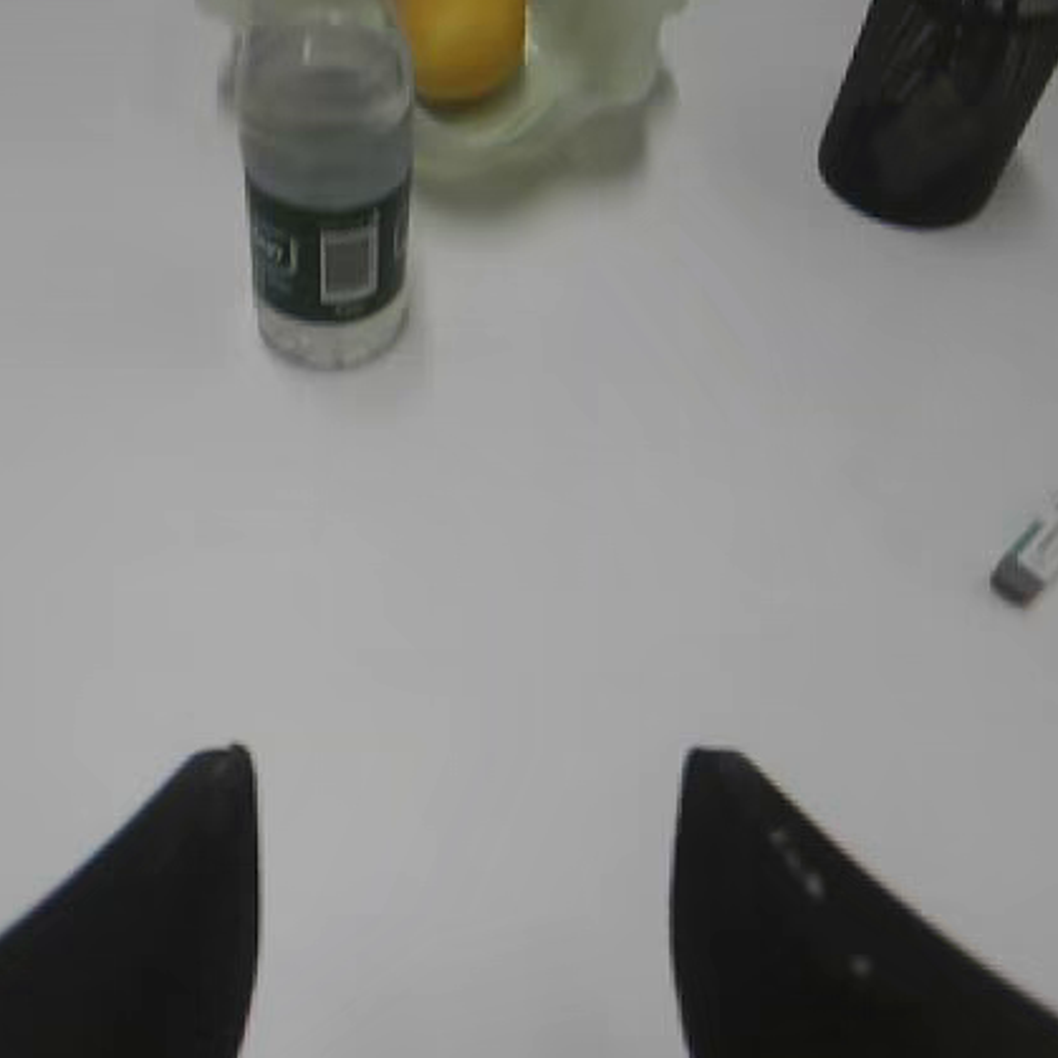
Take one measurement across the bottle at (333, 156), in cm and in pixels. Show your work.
Real span ≈ 5.5 cm
Edges: (243, 156), (410, 156)
Span in the image = 410 − 243 = 167 px
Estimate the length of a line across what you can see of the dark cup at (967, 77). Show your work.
Real span ≈ 7.2 cm
Edges: (860, 39), (1036, 102)
Span in the image = √((1036 − 860)² + (102 − 39)²) = 187 px
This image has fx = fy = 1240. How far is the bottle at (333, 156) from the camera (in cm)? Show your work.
Depth = focal length × real span ÷ span in the image = 1240 × 5.5 ÷ 167 = 40.8 cm
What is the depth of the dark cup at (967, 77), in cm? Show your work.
Depth = focal length × real span ÷ span in the image = 1240 × 7.2 ÷ 187 = 47.7 cm
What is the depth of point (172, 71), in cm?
57.9
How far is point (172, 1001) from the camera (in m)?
0.09
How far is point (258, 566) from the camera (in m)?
0.42
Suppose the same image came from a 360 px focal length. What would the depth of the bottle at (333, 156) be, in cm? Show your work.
Depth = focal length × real span ÷ span in the image = 360 × 5.5 ÷ 167 = 11.9 cm
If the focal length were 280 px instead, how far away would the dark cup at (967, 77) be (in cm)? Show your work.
Depth = focal length × real span ÷ span in the image = 280 × 7.2 ÷ 187 = 10.8 cm
